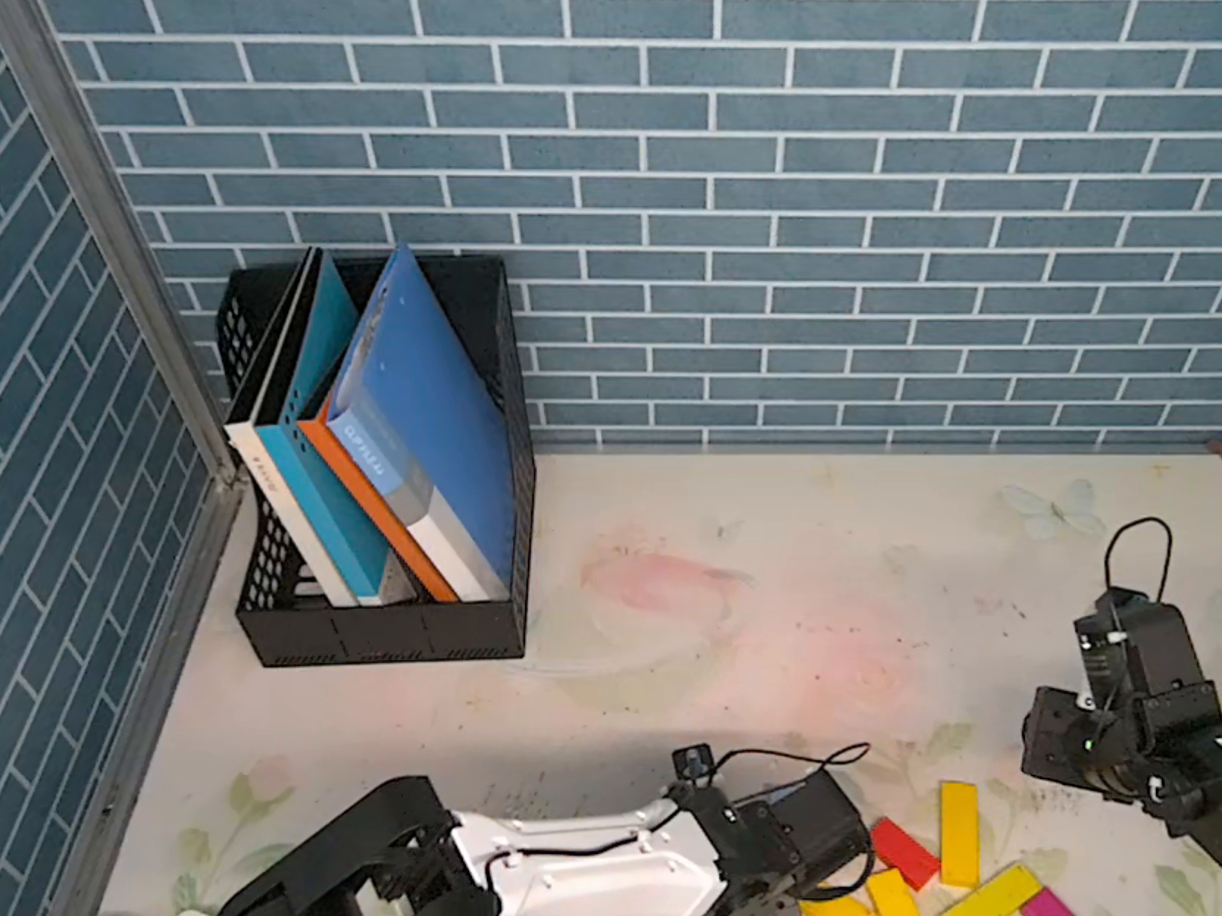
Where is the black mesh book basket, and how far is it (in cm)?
(296, 618), 99.6 cm
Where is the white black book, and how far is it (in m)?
(312, 552), 0.933 m
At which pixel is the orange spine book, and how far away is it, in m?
(402, 546), 0.944 m
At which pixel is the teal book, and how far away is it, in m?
(328, 512), 0.893 m
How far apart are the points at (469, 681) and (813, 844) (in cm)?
45.2
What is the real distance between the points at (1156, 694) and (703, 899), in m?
0.298
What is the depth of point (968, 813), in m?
0.951
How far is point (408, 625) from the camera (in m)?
1.012
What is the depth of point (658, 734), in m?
1.005
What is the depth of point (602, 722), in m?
1.012
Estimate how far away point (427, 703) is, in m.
1.031
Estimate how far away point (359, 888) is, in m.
0.533
